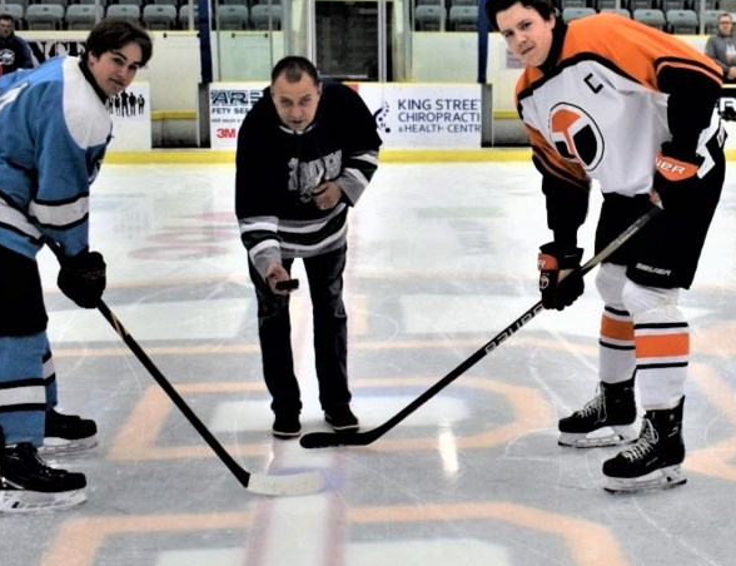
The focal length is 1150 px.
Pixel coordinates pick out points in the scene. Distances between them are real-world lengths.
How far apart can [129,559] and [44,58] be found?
11254mm

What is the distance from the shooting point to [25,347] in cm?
302

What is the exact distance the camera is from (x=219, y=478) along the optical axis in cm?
323

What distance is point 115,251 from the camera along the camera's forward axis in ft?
22.9

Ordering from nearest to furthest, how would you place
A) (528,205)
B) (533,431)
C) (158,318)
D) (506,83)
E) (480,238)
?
(533,431) → (158,318) → (480,238) → (528,205) → (506,83)

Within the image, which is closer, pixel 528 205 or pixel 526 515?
pixel 526 515

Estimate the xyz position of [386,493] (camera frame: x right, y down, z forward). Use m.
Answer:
(0.05, 0.57, 3.09)

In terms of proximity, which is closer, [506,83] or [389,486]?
[389,486]

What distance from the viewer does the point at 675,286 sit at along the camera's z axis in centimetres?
305

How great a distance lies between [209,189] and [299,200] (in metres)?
6.66

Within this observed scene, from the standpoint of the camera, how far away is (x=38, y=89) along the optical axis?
9.41 ft

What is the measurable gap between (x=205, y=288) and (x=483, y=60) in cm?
823

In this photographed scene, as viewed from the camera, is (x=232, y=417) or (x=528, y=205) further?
(x=528, y=205)

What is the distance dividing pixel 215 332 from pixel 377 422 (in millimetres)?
1441

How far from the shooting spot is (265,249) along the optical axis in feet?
10.8

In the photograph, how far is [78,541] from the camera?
279 cm

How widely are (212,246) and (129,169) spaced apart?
192 inches

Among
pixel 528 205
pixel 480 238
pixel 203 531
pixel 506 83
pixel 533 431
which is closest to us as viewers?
pixel 203 531

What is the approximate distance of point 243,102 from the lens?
12.4 metres

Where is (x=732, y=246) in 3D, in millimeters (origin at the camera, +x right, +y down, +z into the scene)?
(2218, -224, 6972)

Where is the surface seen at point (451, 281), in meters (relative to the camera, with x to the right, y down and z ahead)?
(0.43, -0.01, 5.98)

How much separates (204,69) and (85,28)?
6.78 ft

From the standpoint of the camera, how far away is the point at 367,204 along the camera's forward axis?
29.9ft
